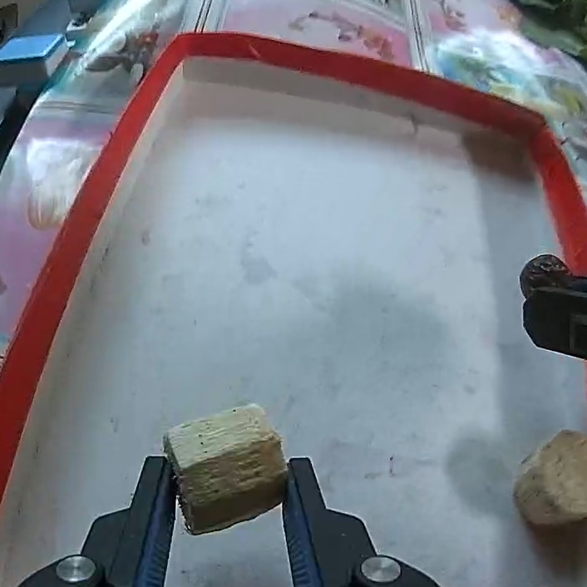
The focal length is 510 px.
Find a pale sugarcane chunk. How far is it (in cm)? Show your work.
Position in the image: (226, 458)
Opposite edges: (178, 483), (283, 452)
Size in pixels = √((283 − 178)² + (483 − 452)²) = 109 px
Real size ≈ 2.4 cm
Distance = focal length × real size / size in pixels = 510 × 2.4 / 109 = 11.2 cm
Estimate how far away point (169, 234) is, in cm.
20.3
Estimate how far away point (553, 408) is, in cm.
16.7
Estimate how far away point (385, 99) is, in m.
0.239
